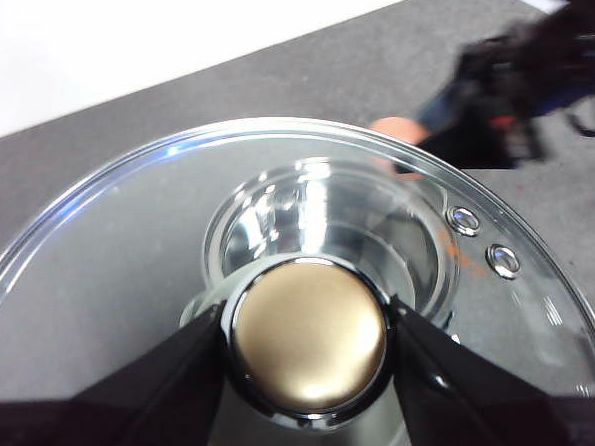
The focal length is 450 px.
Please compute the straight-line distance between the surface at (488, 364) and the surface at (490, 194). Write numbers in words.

twelve centimetres

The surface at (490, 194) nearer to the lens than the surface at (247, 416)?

no

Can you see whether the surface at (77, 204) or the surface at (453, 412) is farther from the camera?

the surface at (77, 204)

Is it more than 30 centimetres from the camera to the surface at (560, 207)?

yes

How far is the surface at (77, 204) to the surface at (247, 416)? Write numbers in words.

eleven centimetres

